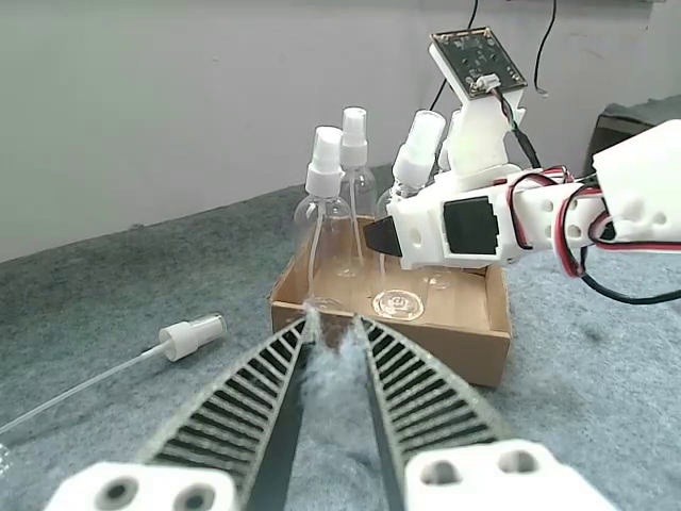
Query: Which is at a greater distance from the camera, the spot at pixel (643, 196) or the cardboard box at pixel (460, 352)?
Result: The cardboard box at pixel (460, 352)
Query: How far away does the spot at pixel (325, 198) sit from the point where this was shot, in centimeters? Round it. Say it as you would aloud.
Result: Thirty-two centimetres
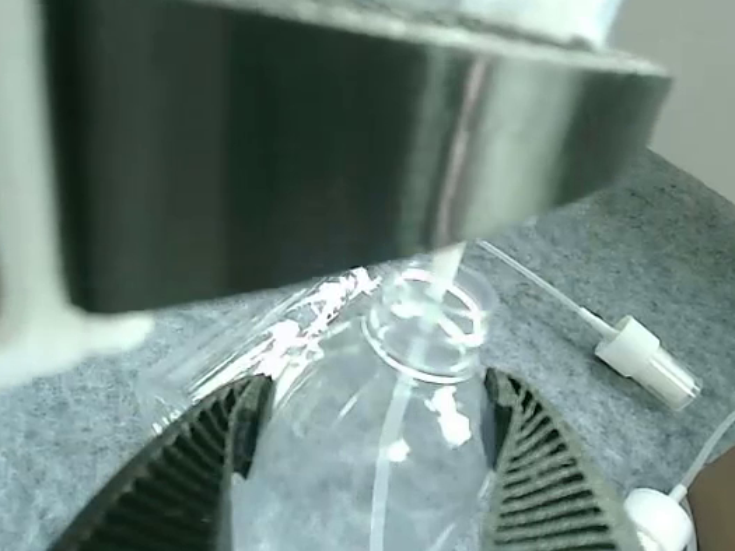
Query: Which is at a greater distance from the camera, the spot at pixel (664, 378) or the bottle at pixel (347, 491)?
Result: The spot at pixel (664, 378)
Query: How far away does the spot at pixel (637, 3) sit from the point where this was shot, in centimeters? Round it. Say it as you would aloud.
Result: Forty-one centimetres
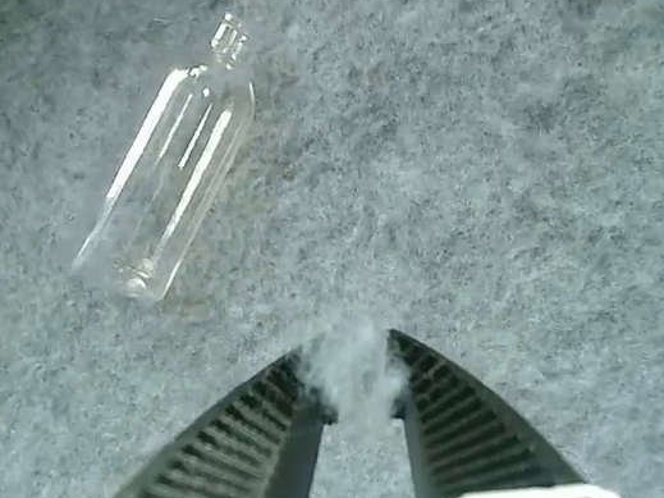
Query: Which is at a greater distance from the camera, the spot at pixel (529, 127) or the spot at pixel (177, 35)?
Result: The spot at pixel (177, 35)
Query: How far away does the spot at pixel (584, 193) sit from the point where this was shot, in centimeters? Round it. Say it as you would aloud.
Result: Twenty-one centimetres
